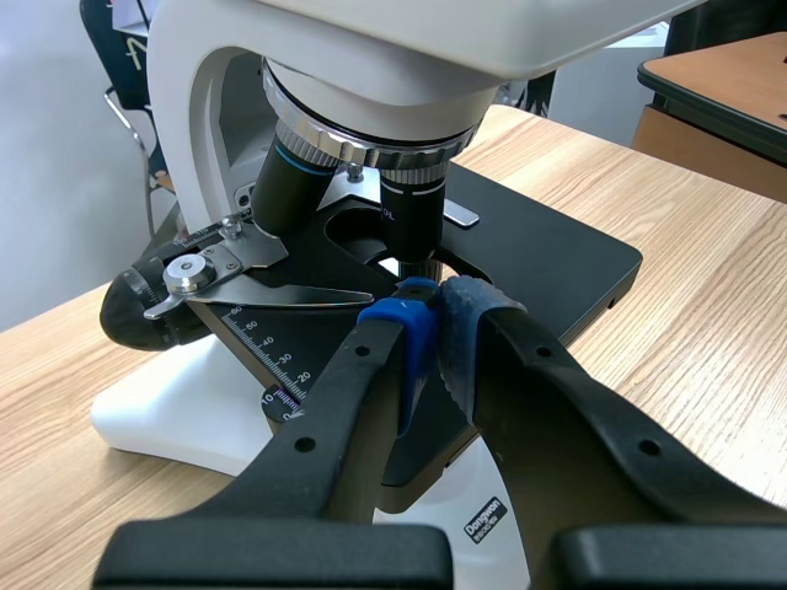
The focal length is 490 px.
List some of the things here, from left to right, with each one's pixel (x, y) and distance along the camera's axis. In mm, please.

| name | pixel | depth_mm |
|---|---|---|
| black office chair | [122, 55] | 990 |
| white microscope | [268, 114] | 217 |
| brown desk | [699, 342] | 394 |
| brown desk | [723, 114] | 770 |

